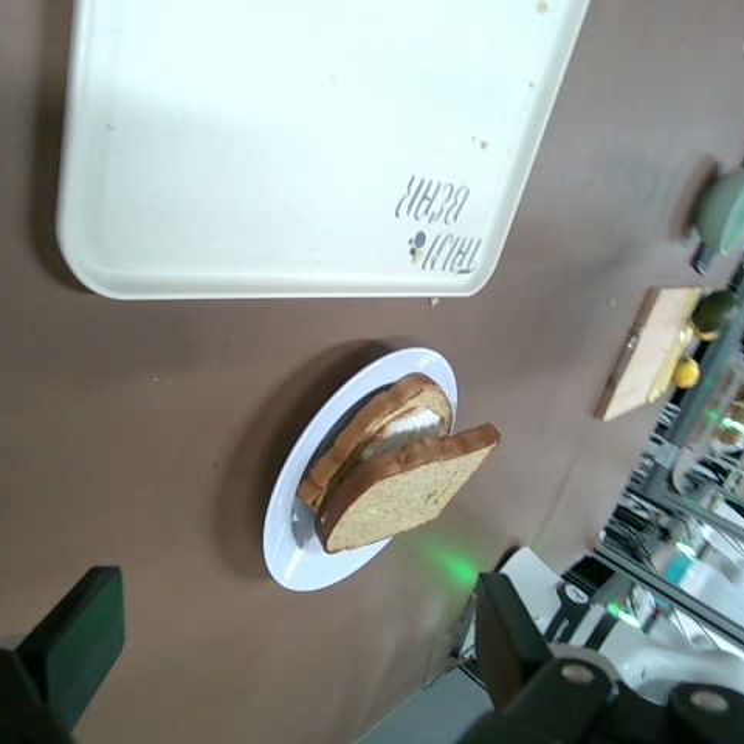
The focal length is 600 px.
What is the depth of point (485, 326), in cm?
58.7
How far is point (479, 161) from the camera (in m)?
0.46
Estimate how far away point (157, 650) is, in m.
0.44
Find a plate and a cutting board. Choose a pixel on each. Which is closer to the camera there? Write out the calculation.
Plate: at (262, 148), depth ≈ 31.5 cm
Cutting board: at (659, 337), depth ≈ 104.1 cm
Compare the depths: 31.5 < 104.1
Closer to the camera: plate
